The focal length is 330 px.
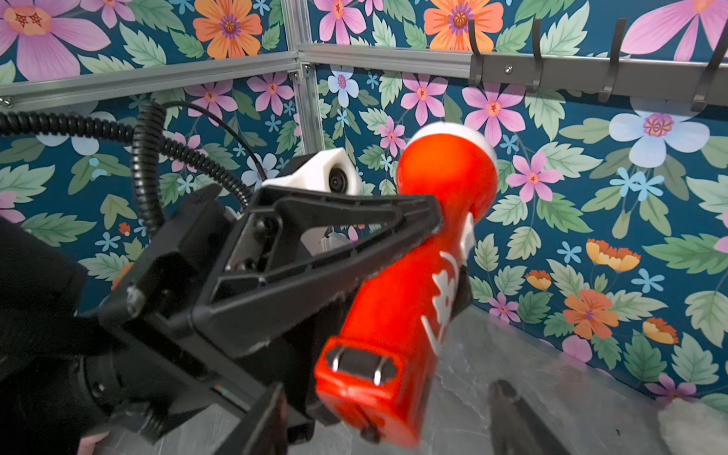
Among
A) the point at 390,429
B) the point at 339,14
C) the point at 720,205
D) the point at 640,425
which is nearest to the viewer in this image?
the point at 390,429

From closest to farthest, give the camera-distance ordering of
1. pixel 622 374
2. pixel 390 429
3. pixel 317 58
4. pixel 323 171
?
pixel 390 429, pixel 323 171, pixel 622 374, pixel 317 58

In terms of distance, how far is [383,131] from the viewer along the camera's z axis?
60.0 centimetres

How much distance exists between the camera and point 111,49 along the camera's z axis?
46.6 centimetres

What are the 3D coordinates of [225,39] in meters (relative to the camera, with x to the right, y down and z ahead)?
(-0.236, -0.302, 0.561)

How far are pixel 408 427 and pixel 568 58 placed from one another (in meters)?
0.400

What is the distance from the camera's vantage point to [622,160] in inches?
14.46

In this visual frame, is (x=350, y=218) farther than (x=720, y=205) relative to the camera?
No

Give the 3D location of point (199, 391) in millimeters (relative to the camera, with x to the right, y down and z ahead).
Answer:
(-61, 57, 129)

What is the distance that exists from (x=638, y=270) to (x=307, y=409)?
45.7 cm

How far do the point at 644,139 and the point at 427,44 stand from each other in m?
0.300

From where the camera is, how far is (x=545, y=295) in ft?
1.662

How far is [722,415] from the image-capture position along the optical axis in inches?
13.13

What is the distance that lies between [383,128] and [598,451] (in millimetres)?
536

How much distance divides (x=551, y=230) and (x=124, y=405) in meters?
0.490

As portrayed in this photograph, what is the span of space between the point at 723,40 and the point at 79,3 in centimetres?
68.9

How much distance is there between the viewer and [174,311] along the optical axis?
11.1 cm

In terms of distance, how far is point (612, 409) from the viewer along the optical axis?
1.462 ft

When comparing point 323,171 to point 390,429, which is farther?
point 323,171

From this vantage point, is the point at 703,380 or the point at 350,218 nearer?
the point at 350,218

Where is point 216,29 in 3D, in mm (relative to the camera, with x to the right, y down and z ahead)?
(-245, -310, 545)

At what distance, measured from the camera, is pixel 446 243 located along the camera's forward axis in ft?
0.384

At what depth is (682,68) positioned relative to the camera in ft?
0.921
